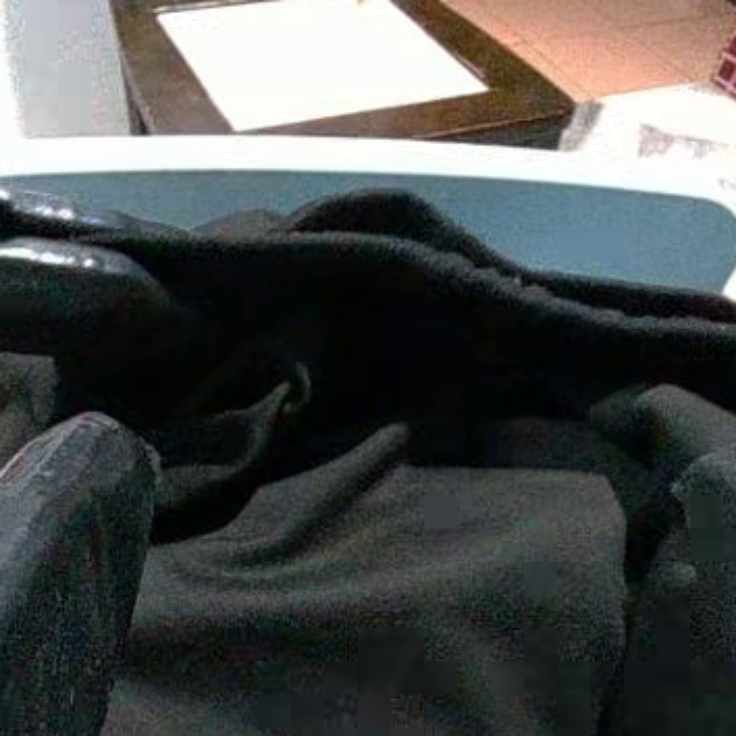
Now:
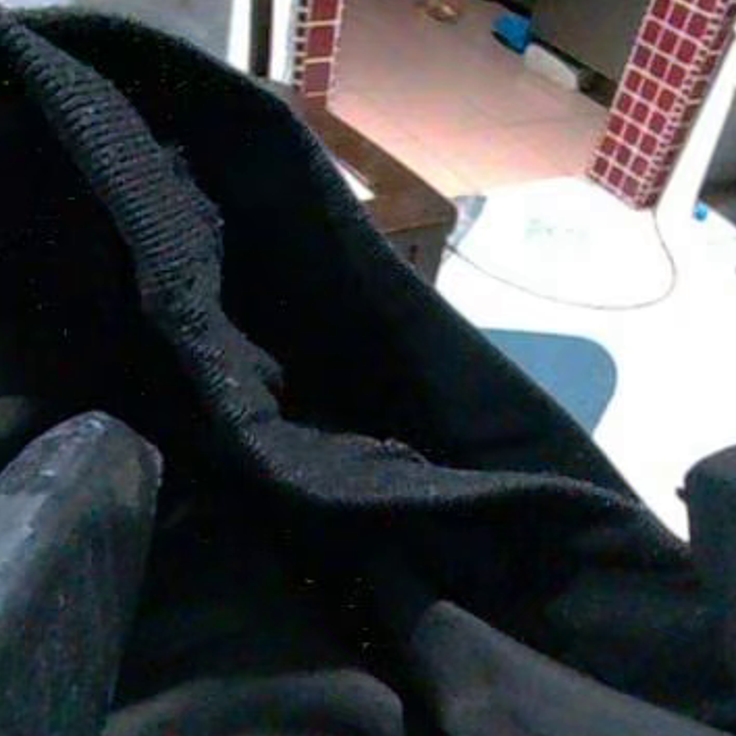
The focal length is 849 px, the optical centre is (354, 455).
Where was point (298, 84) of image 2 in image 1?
out of view
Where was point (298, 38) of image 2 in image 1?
out of view
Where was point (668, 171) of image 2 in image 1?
out of view
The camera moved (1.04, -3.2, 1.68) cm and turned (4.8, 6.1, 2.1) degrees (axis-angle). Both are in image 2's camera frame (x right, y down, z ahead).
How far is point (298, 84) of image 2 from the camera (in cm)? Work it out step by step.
Same point in image 1: out of view, so can't triangulate
Estimated depth ≈ 113.9 cm
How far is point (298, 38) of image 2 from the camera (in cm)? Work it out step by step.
Same point in image 1: out of view, so can't triangulate
Estimated depth ≈ 110.6 cm
